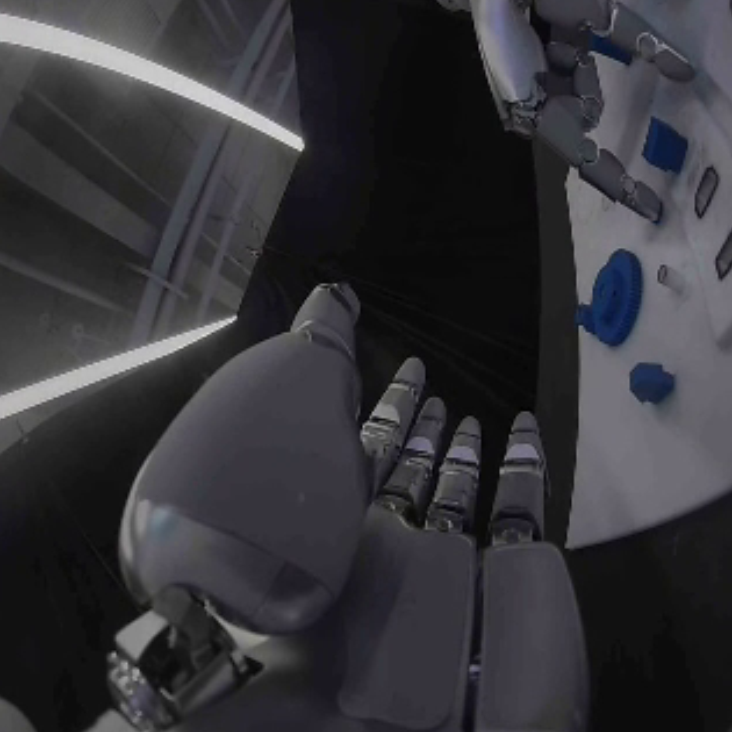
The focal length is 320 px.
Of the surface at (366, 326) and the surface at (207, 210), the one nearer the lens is the surface at (366, 326).
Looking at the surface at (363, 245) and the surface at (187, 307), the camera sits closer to the surface at (363, 245).
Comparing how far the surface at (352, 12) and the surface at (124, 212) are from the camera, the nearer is the surface at (352, 12).
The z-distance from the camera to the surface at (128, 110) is 1.4 meters.
